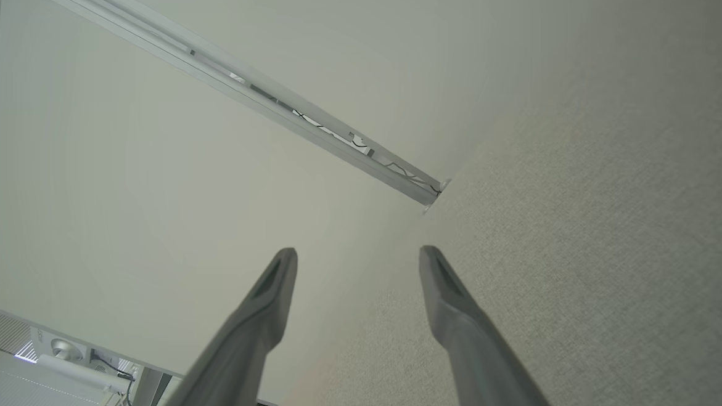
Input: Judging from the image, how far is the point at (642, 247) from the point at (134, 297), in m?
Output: 1.170 m
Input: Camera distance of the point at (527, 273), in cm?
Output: 24.2 cm
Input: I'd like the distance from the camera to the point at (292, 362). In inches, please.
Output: 39.7 in
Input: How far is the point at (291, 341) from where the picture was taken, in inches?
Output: 37.9 in
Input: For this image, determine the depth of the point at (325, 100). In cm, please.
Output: 70.9 cm
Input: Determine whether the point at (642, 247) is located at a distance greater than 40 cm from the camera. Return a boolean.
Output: false
